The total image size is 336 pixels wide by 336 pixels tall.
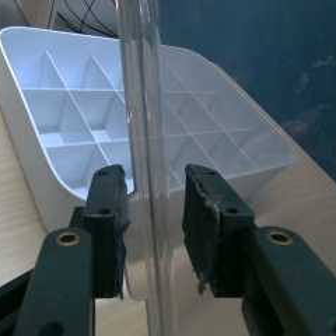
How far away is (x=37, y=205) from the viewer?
257 mm

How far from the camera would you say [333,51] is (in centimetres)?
20.7

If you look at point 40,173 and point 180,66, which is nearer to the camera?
point 180,66

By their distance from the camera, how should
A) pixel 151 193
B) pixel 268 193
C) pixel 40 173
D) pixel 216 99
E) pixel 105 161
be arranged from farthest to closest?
pixel 105 161, pixel 40 173, pixel 268 193, pixel 216 99, pixel 151 193

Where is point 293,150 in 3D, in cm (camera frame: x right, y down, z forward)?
(7.7, -1.1, 20.1)

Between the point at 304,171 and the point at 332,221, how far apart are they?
0.066 metres

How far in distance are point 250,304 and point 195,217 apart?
1.10 inches

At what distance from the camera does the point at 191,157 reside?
0.139 meters

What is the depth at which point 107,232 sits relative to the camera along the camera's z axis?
7.4cm

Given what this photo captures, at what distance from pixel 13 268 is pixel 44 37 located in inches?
9.67

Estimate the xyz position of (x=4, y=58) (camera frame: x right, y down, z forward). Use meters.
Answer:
(-0.151, -0.102, 0.262)

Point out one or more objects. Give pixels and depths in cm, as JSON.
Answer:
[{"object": "tray", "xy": [65, 105], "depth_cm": 31.0}, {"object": "lid", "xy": [282, 105], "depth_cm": 18.8}]

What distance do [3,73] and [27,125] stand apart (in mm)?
81

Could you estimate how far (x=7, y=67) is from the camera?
0.847ft

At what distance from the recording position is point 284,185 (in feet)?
0.661

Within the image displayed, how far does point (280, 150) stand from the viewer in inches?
7.65

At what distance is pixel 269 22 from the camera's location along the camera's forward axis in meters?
0.170

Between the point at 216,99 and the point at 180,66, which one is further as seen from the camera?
the point at 216,99
